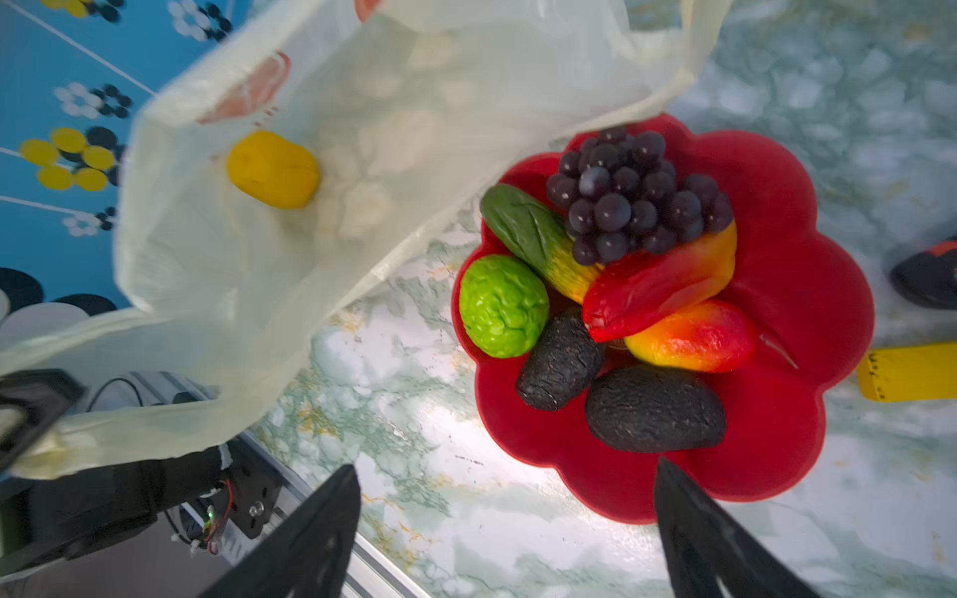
Operator: From the middle of the image, which direction, right or left, should a sideways sweep go so that it reaches the border having never met the red flower-shaped plate @ x=808, y=217?
Robot: left
Operator: To get the red flower-shaped plate @ x=808, y=217 out of the picture by the longest sideways route, do I slide it left or right?
Robot: left
